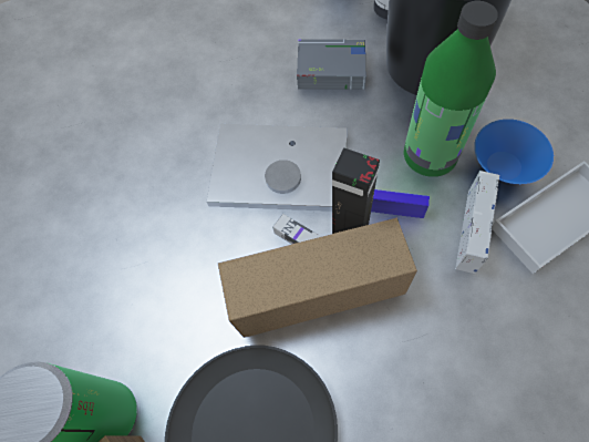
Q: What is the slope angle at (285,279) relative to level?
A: 0 degrees
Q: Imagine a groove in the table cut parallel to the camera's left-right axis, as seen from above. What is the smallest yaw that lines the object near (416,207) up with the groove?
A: 10 degrees
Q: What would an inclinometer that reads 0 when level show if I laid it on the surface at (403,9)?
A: 89 degrees
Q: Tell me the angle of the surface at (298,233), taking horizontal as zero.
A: 1 degree
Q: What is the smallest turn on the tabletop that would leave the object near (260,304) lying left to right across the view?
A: 13 degrees
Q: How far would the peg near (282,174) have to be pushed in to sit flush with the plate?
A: 7 mm
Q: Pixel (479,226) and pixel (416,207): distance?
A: 72 mm
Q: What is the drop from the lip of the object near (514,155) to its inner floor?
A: 30 mm
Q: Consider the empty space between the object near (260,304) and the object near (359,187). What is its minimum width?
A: 8 mm
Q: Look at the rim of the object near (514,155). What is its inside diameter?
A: 88 mm
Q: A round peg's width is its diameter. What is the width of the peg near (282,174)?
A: 42 mm
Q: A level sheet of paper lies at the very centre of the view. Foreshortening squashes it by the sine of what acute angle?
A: 62 degrees
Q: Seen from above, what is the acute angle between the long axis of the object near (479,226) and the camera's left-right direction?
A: 73 degrees
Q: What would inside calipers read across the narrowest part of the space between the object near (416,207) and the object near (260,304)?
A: 42 mm
